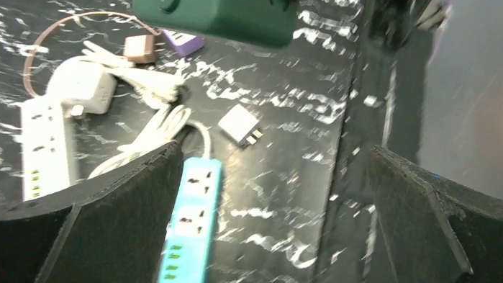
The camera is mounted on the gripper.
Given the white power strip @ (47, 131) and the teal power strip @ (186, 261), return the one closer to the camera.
The teal power strip is closer to the camera.
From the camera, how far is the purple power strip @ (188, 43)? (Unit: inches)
About 19.7 inches.
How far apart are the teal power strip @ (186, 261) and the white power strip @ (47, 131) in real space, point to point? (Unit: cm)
Just about 26.3 centimetres.
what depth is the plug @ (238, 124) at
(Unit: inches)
About 17.5 inches.
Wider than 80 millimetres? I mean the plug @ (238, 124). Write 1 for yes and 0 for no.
0
